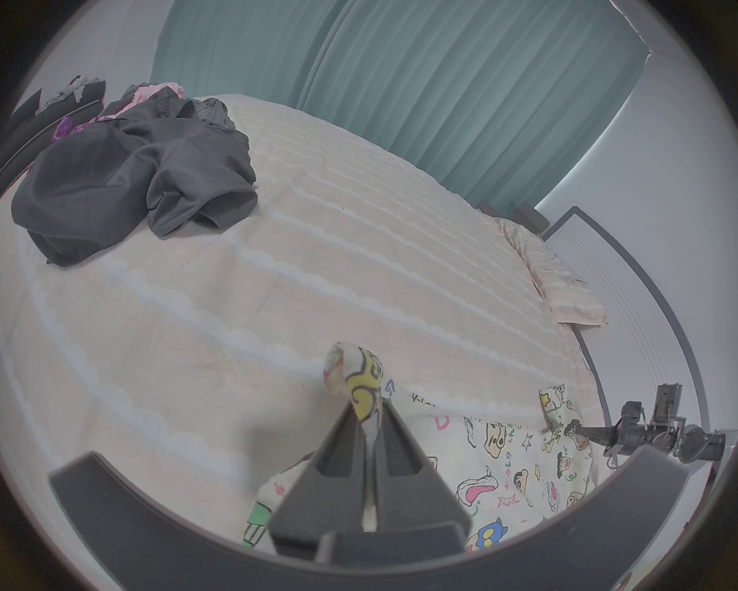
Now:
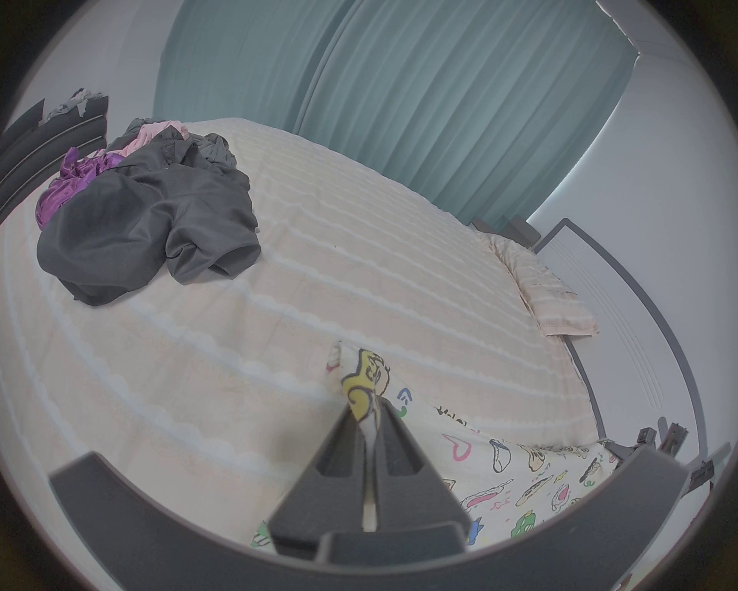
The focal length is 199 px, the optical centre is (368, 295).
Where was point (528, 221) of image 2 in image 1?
[536, 207]
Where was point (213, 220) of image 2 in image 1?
[202, 163]
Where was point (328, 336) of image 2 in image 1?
[337, 302]
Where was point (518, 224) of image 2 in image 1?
[526, 211]
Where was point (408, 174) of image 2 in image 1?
[414, 156]
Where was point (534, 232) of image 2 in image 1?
[543, 219]
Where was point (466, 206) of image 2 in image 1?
[473, 189]
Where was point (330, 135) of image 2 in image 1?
[333, 117]
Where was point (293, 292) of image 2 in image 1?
[294, 251]
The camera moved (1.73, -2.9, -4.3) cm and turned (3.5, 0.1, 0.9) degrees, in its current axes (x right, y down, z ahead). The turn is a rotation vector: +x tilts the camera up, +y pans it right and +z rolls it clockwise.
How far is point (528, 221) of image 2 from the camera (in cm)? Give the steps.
In image 1: (536, 207)
Lens distortion: too large to triangulate
Depth by eye ≈ 120.3 cm
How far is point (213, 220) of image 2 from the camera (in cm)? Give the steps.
In image 1: (202, 163)
Lens distortion: too large to triangulate
Depth by eye ≈ 18.1 cm
